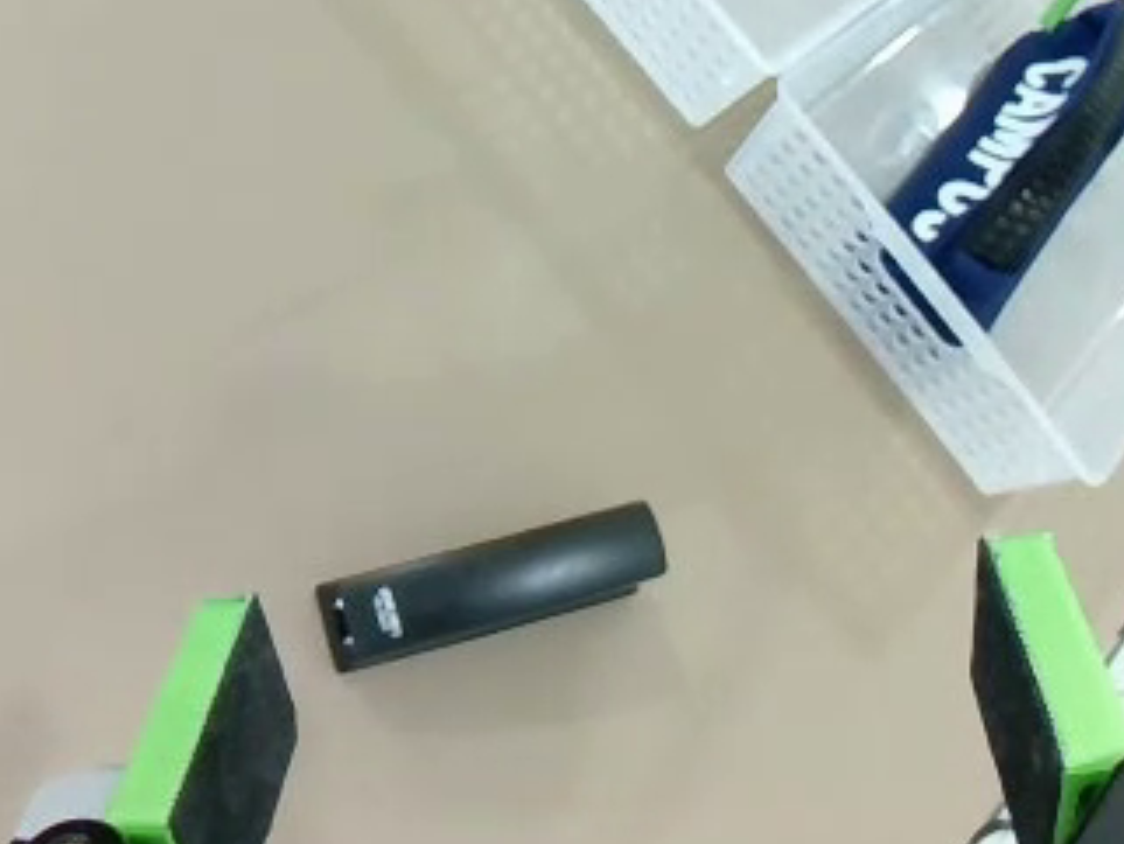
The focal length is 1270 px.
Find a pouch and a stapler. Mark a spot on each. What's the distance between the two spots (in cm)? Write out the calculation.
Pouch: at (1027, 162), depth ≈ 51.1 cm
Stapler: at (488, 586), depth ≈ 41.6 cm
Offset in the image plane ≈ 27.4 cm
Depth offset = 51.1 - 41.6 = 9.5 cm
Total distance = √(offset in the image plane² + depth offset²) = √(27.4² + 9.5²) = 29.0 cm
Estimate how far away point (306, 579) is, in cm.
44.0
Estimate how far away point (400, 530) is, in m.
0.46
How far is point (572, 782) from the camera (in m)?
0.44
